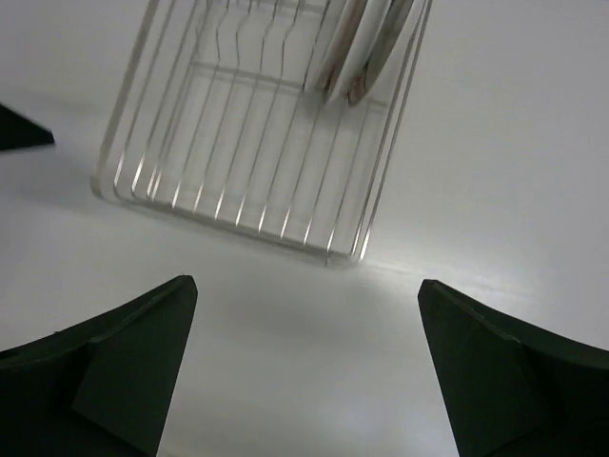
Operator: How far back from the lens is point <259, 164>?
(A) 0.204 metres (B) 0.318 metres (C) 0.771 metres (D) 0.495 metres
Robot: D
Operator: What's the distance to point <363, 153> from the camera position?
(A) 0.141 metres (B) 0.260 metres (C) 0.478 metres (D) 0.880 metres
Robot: C
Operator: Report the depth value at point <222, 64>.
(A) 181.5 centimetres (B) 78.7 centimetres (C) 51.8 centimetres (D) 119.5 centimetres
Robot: C
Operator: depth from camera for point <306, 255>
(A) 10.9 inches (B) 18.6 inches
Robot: B
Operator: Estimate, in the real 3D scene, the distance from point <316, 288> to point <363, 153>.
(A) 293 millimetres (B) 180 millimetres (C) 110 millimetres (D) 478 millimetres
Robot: B
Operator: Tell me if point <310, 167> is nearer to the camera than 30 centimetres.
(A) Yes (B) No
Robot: B
